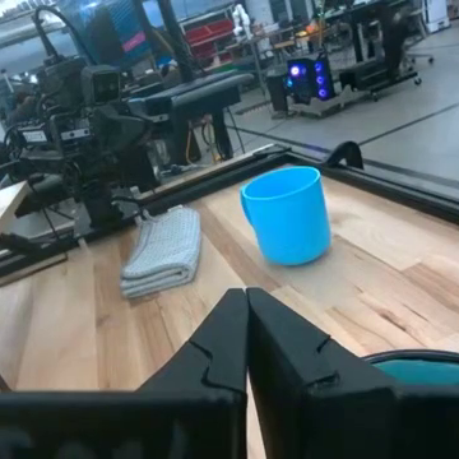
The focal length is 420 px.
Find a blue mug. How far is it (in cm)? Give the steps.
Location: (282, 196)
Opposite edges: (250, 224), (325, 209)
Size in the image = √((325 - 250)² + (224 - 209)²) = 76 px
Real size ≈ 8.2 cm
Depth = focal length × real size / size in the image = 420 × 8.2 / 76 = 45.3 cm
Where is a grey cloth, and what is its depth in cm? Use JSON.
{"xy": [163, 263], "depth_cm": 50.9}
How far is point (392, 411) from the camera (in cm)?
3.8
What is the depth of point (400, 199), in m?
0.522
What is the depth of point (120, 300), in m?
0.524
